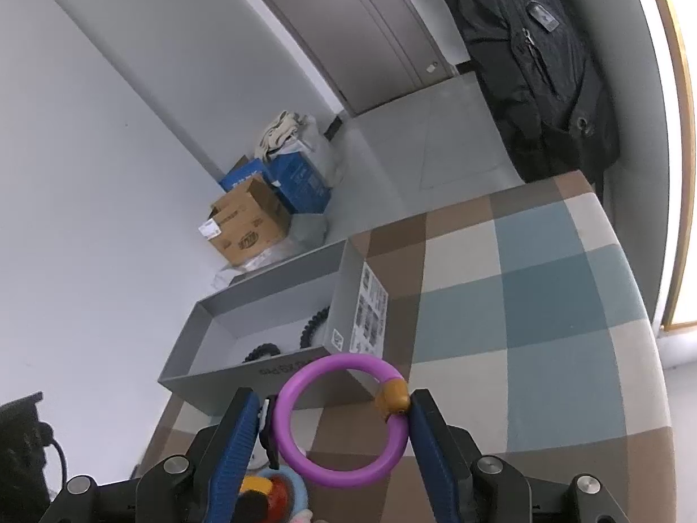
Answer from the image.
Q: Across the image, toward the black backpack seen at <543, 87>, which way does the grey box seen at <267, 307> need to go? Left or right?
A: right
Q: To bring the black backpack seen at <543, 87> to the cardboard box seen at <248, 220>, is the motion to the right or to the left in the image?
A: left
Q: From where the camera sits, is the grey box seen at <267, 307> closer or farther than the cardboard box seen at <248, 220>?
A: closer
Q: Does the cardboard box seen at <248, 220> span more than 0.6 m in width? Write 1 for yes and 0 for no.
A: 0
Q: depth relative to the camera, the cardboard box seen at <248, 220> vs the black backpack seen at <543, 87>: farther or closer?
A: farther
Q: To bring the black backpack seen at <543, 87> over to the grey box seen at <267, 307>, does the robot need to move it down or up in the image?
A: down
